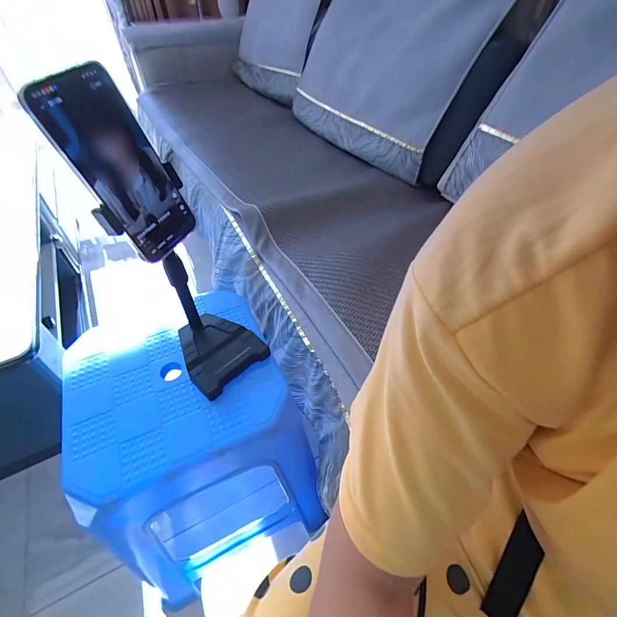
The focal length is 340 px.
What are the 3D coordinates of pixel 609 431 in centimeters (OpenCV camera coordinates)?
(13.2, 5.4, 14.8)

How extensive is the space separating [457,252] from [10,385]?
68.8cm

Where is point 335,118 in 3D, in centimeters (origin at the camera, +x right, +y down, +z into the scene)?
(8.6, -60.2, 106.8)

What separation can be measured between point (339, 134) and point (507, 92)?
0.528m

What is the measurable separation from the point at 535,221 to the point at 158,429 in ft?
1.426

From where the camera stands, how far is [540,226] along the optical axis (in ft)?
0.449

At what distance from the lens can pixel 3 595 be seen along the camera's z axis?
0.647 meters

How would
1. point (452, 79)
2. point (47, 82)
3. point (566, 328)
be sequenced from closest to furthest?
point (566, 328) < point (47, 82) < point (452, 79)

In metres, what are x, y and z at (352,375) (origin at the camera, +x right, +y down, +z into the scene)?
(0.065, 0.098, 0.498)

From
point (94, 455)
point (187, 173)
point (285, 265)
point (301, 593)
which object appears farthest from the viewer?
point (187, 173)

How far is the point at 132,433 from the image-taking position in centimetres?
41.5

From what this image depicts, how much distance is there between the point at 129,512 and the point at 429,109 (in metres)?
0.929

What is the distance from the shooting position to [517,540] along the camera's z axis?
0.266m

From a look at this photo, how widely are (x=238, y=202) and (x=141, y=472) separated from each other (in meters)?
0.597

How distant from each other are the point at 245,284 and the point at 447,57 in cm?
65.9

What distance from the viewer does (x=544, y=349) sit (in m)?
0.138

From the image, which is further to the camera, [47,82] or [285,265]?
[285,265]

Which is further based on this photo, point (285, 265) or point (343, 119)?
point (343, 119)

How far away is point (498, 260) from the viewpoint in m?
0.147

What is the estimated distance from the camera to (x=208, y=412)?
43.2cm

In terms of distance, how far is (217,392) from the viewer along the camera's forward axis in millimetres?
447

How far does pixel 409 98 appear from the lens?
31.61 inches

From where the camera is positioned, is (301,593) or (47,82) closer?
(47,82)
